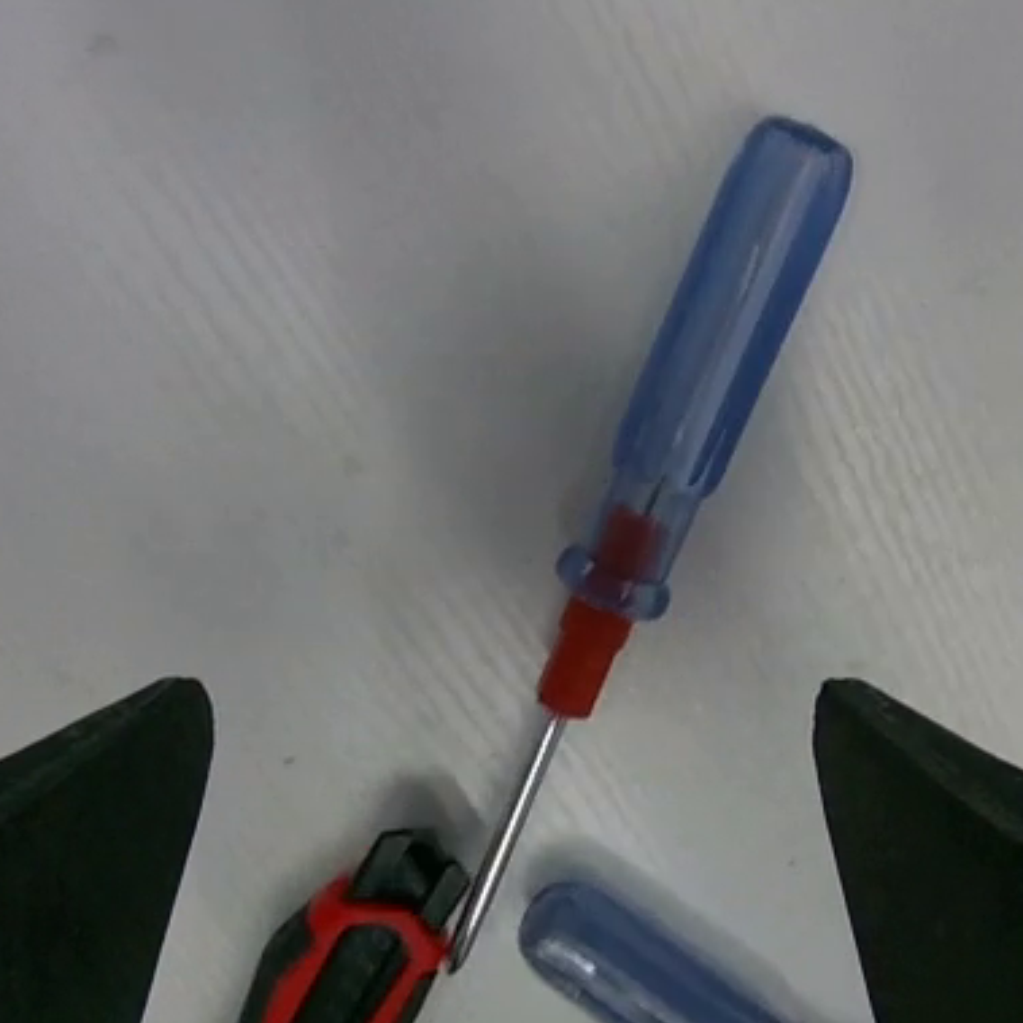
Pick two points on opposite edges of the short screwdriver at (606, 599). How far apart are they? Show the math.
Real span ≈ 16.5 cm
Opposite edges: (450, 961), (811, 129)
Span in pixels = √((811 − 450)² + (961 − 129)²) = 907 px
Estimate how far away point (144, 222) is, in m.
0.175
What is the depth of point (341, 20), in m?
0.164
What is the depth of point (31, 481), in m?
0.189
